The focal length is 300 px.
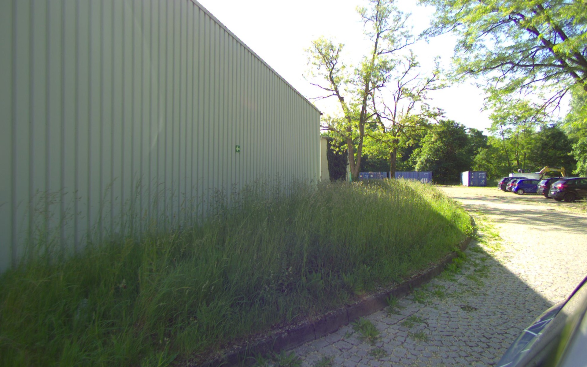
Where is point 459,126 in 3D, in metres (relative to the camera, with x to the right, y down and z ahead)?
(37.36, -11.31, 66.55)

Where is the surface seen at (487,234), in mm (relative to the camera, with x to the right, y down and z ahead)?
(5621, 1486, 8633)

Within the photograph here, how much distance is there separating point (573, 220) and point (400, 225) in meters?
9.65

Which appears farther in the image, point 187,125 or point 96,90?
point 187,125

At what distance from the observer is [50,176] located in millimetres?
4175

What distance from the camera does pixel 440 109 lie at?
99.5 feet

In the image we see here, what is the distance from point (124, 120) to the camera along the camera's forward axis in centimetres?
516

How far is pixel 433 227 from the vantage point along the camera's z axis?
681 cm

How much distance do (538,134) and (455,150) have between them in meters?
14.0

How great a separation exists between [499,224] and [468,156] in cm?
6798

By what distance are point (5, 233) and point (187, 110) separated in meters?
3.69

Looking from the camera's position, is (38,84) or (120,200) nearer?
(38,84)

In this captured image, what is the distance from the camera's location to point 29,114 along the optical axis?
3935 mm

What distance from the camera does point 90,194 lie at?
4686 mm

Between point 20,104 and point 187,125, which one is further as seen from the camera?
point 187,125

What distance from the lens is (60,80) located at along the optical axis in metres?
4.24

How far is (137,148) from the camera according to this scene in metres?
5.38

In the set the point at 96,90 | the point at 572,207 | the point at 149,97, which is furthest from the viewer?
the point at 572,207

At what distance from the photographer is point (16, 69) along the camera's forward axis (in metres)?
3.82

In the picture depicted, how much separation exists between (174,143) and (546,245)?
27.9 ft

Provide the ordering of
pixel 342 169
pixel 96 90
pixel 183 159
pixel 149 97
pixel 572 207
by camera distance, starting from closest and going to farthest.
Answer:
1. pixel 96 90
2. pixel 149 97
3. pixel 183 159
4. pixel 572 207
5. pixel 342 169

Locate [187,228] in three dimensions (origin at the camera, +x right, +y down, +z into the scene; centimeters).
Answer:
(-212, 97, 633)

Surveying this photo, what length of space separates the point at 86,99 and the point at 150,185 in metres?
1.74
